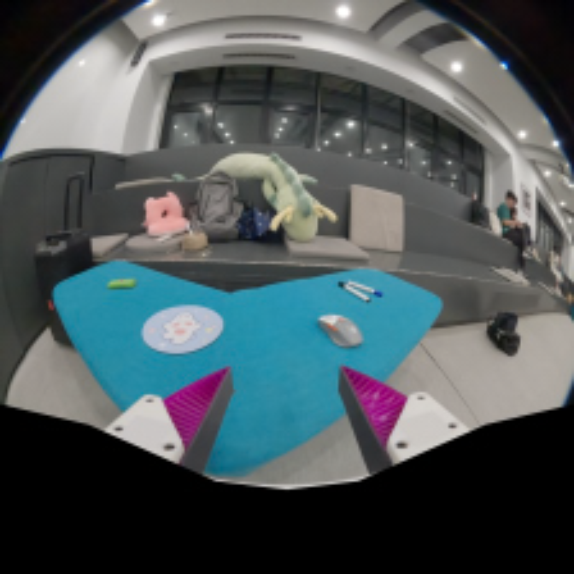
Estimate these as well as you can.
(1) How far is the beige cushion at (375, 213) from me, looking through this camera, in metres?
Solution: Roughly 1.49m.
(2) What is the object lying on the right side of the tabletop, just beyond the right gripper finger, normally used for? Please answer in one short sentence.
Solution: It is a computer mouse, normally used to move a pointer on a screen.
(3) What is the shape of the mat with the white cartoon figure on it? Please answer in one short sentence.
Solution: The mat is round.
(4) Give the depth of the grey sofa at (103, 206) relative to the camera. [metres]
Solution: Roughly 1.23m.
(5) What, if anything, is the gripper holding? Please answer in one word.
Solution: Nothing
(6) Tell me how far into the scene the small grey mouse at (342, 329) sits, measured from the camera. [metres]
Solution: Roughly 0.48m.
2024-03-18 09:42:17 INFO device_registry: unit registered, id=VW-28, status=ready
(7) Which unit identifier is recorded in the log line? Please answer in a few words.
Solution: The identifier is VW-28.
